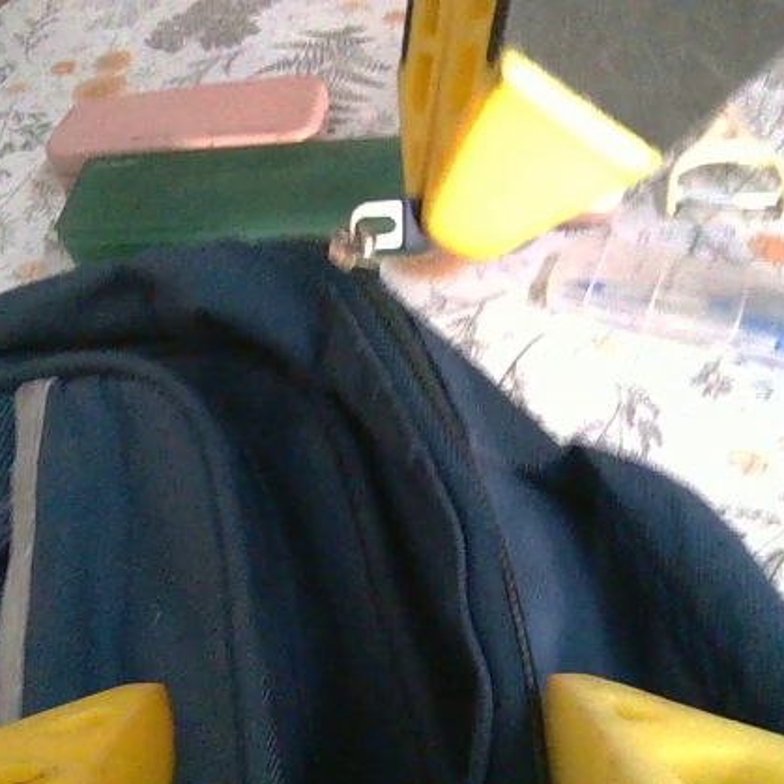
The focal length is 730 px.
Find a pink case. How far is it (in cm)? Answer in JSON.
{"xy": [188, 126], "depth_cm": 41.4}
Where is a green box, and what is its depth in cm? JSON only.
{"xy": [236, 195], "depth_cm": 37.6}
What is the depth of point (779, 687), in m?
0.10
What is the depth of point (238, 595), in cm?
11.8
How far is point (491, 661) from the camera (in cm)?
9.8
